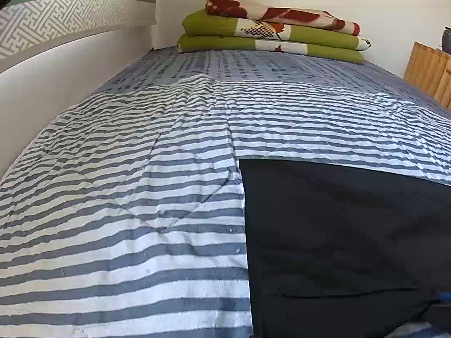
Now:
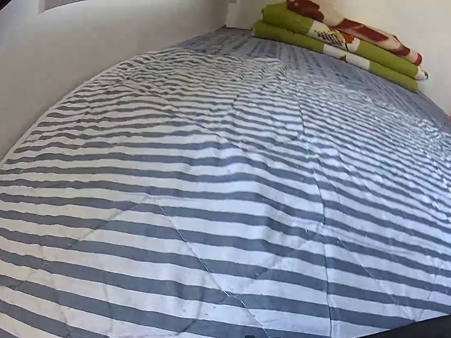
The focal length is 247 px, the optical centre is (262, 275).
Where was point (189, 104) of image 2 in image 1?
[103, 172]
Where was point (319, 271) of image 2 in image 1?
out of view
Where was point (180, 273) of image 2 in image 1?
out of view
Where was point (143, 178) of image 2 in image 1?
[66, 302]
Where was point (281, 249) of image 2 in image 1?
out of view
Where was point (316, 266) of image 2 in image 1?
out of view
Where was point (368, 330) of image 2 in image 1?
out of view
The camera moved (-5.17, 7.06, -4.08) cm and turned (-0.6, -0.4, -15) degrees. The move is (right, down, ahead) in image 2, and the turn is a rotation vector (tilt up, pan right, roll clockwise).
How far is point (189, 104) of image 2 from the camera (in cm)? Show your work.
Match in image 1: (103, 172)
Lens distortion: too large to triangulate
Estimated depth ≈ 28.6 cm
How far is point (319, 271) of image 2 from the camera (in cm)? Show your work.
Match in image 1: out of view, so can't triangulate
Estimated depth ≈ 18.2 cm
